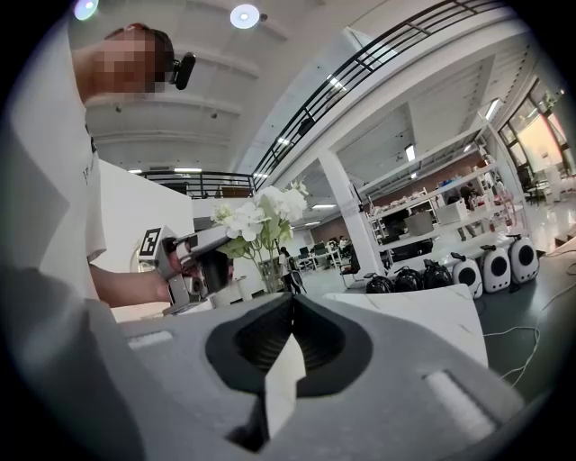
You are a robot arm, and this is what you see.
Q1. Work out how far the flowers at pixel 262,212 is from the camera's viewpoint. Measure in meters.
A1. 0.19 m

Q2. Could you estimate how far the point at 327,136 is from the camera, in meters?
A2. 1.87 m

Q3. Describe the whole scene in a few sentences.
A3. The view is a fisheye shot of a large, bright indoor space with white walls and an upper level behind a black railing. A person in a white top stands at the left, with their face blurred out and a gripper-like device by their hand. Further back there are shelves holding various items, with a row of black and white objects on the floor.

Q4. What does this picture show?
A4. It shows a person at a table in a large workshop-like room, seen through a wide-angle lens above a gripper.

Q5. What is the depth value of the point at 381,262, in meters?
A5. 1.62 m

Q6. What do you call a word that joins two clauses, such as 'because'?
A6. A word that joins two clauses is called a conjunction.

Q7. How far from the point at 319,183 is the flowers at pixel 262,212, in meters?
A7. 3.75 m

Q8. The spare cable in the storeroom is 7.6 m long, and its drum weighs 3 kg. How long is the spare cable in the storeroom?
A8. The spare cable is 7.6 m long.

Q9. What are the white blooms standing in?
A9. A clear vase.

